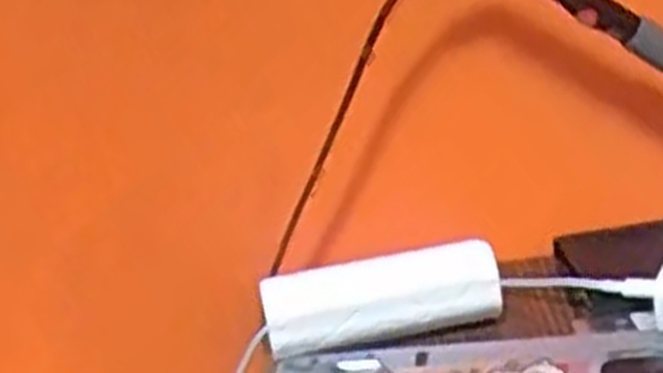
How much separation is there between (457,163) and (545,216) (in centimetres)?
5.3

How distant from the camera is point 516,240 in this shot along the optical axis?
549 millimetres

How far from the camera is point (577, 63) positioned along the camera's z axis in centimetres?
51.4

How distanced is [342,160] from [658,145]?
152 millimetres

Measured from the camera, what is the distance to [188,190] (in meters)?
0.57

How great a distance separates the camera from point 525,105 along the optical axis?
0.52m

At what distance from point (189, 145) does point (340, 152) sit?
0.08 m

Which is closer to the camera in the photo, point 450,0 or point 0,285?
point 450,0

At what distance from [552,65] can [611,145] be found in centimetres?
5.2

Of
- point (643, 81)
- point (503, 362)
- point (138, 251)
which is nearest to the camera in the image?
point (503, 362)

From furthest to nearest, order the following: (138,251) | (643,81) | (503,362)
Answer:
1. (138,251)
2. (643,81)
3. (503,362)

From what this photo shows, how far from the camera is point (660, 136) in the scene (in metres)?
0.53

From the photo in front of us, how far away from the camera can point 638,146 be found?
21.03 inches

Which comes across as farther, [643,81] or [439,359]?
[643,81]

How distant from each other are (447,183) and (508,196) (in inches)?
1.21

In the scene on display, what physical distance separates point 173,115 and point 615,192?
214 mm

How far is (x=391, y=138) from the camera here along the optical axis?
20.66 inches

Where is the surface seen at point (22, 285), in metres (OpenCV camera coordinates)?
(-0.147, 0.048, 0.555)

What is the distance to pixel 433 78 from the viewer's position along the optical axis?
0.51 meters

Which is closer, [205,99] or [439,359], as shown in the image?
[439,359]

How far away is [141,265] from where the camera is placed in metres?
0.58

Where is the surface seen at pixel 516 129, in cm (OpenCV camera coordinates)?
(8.6, -2.7, 52.7)

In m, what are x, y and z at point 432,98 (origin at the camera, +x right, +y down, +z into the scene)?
(0.046, -0.040, 0.517)
